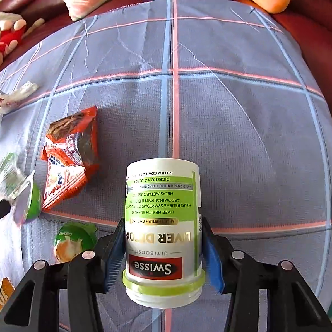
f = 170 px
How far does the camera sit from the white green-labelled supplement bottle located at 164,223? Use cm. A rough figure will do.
About 9 centimeters.
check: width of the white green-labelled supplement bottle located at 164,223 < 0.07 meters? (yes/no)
Yes.
